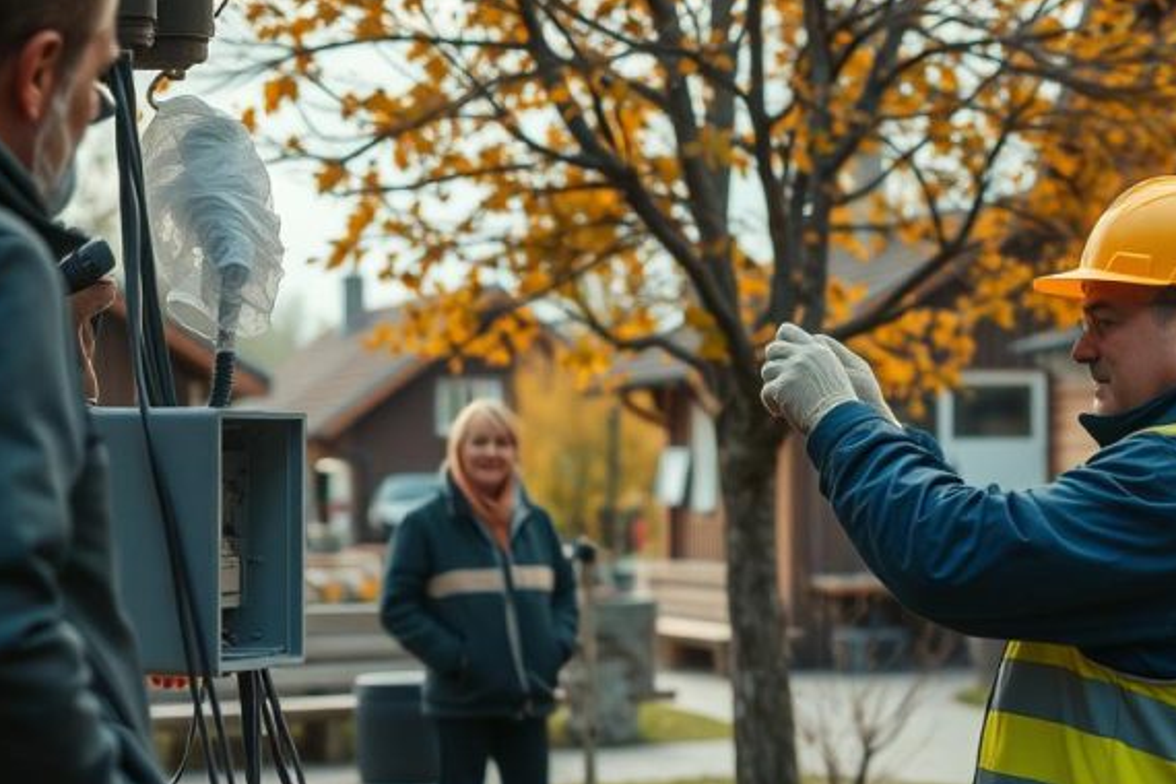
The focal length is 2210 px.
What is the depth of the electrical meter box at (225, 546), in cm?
300.4
